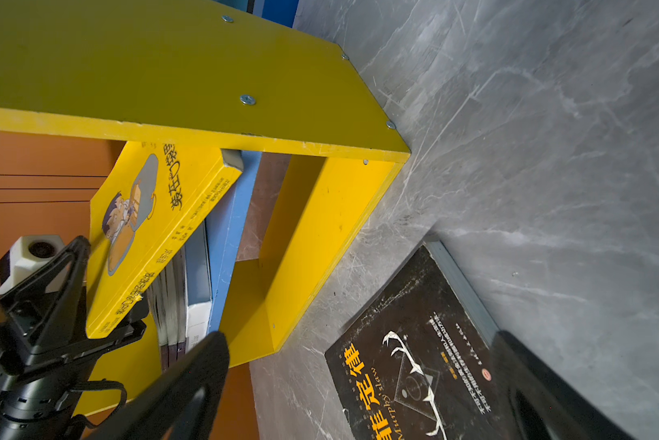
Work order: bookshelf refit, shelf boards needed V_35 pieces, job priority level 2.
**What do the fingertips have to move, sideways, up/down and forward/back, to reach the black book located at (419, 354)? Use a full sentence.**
Getting the fingertips onto the black book located at (419, 354) requires moving 5.3cm to the right, 12.5cm down and 8.0cm forward.

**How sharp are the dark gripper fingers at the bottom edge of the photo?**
Blurry and out of focus

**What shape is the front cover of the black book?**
Rectangular

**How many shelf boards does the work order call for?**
The work order calls for V_35 pieces.

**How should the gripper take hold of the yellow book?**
Grip it firmly across its thickness, without bending the cover or pages.

